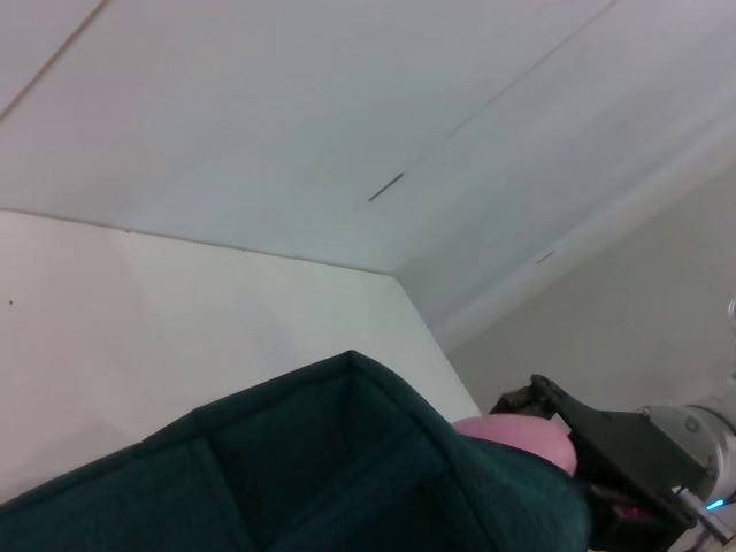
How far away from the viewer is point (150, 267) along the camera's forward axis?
1.707 feet

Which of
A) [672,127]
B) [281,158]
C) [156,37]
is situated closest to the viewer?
[156,37]

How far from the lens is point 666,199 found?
1.321m

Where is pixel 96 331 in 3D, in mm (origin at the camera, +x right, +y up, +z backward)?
(-163, -32, -435)

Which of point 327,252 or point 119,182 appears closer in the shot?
point 119,182

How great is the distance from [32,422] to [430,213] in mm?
529

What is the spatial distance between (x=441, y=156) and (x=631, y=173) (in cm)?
48.8

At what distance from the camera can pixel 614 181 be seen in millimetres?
1038

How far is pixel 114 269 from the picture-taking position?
0.487 metres

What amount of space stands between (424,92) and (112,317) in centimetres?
28.8

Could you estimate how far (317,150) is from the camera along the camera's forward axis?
1.812ft

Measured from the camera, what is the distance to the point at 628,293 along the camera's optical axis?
1.405 m

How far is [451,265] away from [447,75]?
0.510 meters

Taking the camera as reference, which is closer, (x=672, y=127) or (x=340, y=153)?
(x=340, y=153)

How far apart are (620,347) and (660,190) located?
13.64 inches

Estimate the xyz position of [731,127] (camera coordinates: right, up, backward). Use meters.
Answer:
(0.566, 0.233, -1.080)

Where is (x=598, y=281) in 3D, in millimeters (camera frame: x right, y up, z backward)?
(480, -4, -1424)

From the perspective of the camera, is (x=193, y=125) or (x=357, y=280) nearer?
(x=193, y=125)

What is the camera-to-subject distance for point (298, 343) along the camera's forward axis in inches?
24.92

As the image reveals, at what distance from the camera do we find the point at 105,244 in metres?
0.495

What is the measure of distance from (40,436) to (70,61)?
0.191 m

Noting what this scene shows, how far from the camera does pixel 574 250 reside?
1318 mm

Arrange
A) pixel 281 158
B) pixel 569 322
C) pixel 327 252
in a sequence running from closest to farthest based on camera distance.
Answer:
pixel 281 158 → pixel 327 252 → pixel 569 322
